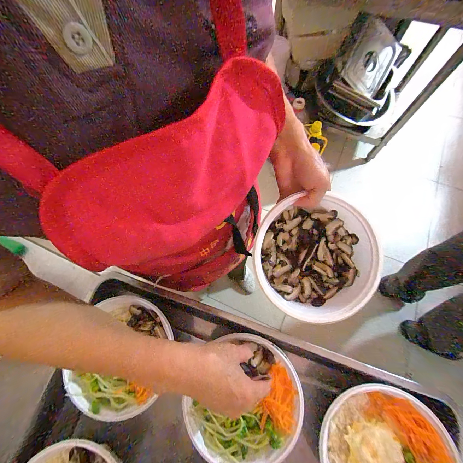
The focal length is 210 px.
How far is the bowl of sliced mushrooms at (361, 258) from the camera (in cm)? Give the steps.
Endpoints: (328, 192), (327, 323)
Physical span ≈ 19.9 cm
Span in the image = √((328 - 327)² + (323 - 192)²) = 131 px
Depth = focal length · physical span / span in the image = 210 · 19.9 / 131 = 31.9 cm
